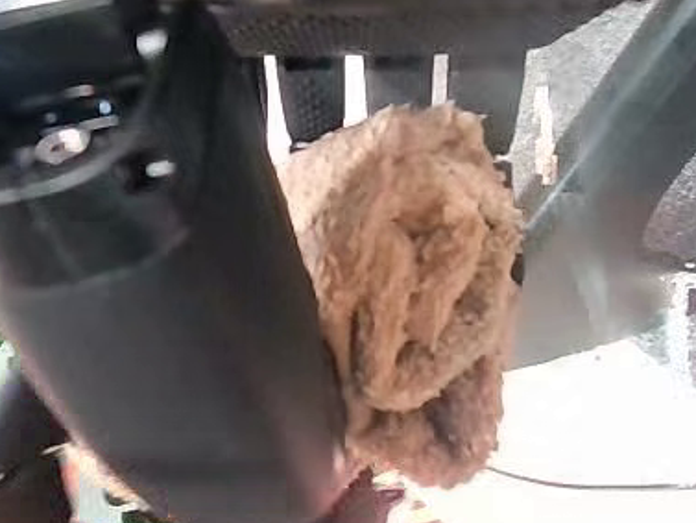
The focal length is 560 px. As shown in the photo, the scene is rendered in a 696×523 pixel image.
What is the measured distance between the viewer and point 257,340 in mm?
82

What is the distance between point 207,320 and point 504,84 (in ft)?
0.222

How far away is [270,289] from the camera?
0.264 feet

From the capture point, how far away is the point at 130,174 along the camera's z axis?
0.059 m

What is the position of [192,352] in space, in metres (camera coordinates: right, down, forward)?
(-0.021, 0.012, 0.076)

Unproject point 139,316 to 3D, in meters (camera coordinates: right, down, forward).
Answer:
(-0.026, 0.007, 0.070)

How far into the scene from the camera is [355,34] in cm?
7.4

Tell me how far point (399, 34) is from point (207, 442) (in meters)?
0.066

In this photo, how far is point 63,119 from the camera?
0.201 ft

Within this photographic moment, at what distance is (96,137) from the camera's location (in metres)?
0.059

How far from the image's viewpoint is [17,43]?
0.056 m

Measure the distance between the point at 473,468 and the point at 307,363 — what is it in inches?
1.30

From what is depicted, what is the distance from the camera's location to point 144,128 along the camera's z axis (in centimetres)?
6.0

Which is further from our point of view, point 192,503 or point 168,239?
point 192,503

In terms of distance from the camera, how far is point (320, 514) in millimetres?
97

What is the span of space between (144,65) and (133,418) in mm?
49

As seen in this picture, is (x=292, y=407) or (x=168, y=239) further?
(x=292, y=407)

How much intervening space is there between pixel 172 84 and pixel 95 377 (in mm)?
40

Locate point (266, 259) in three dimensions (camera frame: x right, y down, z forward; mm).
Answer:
(-12, 0, 78)

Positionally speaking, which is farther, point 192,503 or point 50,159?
point 192,503

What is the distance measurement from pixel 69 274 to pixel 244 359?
1.09 inches
